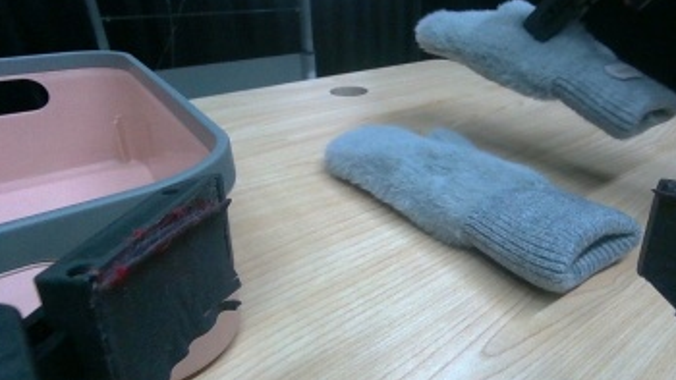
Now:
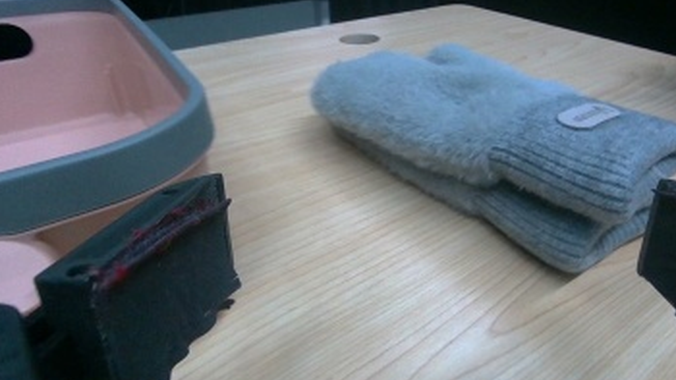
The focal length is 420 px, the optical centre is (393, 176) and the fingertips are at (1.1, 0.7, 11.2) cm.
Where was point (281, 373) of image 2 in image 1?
out of view
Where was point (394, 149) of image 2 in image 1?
[390, 201]
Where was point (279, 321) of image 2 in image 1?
[286, 349]
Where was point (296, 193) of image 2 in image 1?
[297, 233]
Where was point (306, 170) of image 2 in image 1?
[305, 212]
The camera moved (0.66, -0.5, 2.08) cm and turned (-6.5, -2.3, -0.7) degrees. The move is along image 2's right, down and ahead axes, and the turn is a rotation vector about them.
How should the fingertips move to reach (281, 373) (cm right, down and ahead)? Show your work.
Match in image 1: out of view, so can't triangulate
Depth by eye ≈ 14.9 cm
Right of the camera = (x - centre x) * depth / focal length = (281 - 393) * 14.9 / 420 = -4.0 cm
Down from the camera = (y - centre y) * depth / focal length = (373 - 176) * 14.9 / 420 = 7.0 cm
Offset = (right, down, depth) - fingertips = (-4.0, 7.0, 14.9) - (1.1, 0.7, 11.2) = (-5.1, 6.3, 3.7) cm
Would closing now pinch that exact spot? no
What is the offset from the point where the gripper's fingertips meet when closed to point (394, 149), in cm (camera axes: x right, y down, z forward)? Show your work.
Match in image 1: (390, 201)
Lens distortion: small, but there's too little parallax to triangulate reliably
Depth by eye ≈ 23.3 cm
Right of the camera = (x - centre x) * depth / focal length = (394 - 393) * 23.3 / 420 = 0.1 cm
Down from the camera = (y - centre y) * depth / focal length = (149 - 176) * 23.3 / 420 = -1.5 cm
Offset = (right, down, depth) - fingertips = (0.1, -1.5, 23.3) - (1.1, 0.7, 11.2) = (-1.0, -2.2, 12.1) cm
Would closing now pinch that exact spot? no
